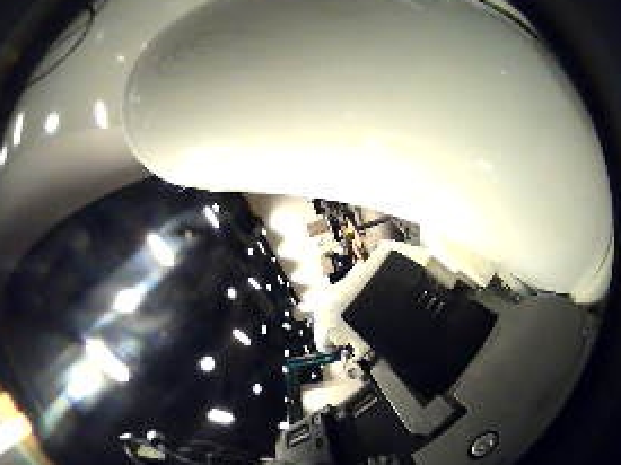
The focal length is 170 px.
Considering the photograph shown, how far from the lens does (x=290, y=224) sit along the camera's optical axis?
624.7cm

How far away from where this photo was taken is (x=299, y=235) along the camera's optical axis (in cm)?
636.6

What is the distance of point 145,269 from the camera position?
1961 millimetres

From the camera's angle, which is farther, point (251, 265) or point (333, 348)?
point (251, 265)

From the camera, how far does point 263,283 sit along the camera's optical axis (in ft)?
17.468

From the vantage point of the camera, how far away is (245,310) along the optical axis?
4044 mm

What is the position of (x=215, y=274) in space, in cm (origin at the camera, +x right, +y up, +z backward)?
(-214.8, -95.5, -351.3)

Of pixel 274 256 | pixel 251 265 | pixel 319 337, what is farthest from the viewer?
pixel 274 256

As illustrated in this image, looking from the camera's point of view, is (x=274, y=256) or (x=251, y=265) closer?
(x=251, y=265)

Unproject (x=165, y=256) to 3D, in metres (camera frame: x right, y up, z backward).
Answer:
(-2.457, -0.405, -2.332)

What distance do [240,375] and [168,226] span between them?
11.804 feet

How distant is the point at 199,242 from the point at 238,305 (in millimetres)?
1823

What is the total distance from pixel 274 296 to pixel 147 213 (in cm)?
464.5

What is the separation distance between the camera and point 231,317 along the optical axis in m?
3.508

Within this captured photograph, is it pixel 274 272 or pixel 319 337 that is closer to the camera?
pixel 319 337

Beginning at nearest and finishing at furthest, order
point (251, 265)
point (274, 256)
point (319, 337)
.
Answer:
point (319, 337)
point (251, 265)
point (274, 256)

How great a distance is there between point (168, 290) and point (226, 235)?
223.6 cm

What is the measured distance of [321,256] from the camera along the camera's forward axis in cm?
634.7

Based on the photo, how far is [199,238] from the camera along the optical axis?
3343 mm

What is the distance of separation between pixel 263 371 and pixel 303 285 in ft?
12.412

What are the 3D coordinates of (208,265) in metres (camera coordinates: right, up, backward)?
(-2.239, -0.728, -3.392)

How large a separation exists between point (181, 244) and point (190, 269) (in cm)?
52.2

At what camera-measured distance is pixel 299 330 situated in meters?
6.820
